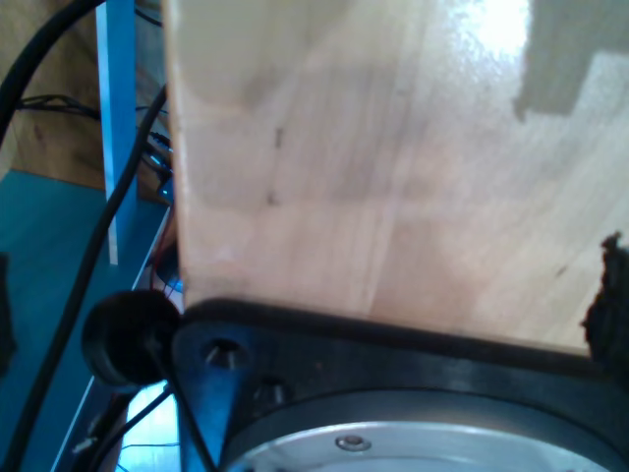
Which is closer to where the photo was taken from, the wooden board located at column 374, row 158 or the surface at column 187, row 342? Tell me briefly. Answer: The wooden board located at column 374, row 158.
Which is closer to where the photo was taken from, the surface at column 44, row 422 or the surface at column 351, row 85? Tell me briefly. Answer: The surface at column 351, row 85.
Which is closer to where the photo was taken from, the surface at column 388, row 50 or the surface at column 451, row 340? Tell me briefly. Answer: The surface at column 388, row 50.
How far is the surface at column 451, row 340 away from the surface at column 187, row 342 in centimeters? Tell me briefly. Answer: Close to 5.9 centimetres.
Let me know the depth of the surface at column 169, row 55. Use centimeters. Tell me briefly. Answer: The camera is 9.7 centimetres from the surface at column 169, row 55.
